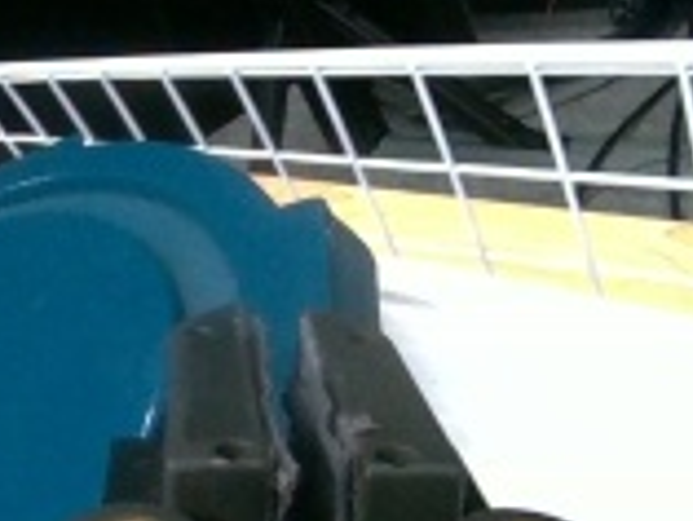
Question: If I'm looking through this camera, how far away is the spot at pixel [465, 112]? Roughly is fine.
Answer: 1.6 m.

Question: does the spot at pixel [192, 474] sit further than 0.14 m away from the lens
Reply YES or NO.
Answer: NO.

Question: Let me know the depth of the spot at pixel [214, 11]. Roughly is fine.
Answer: 1.6 m.

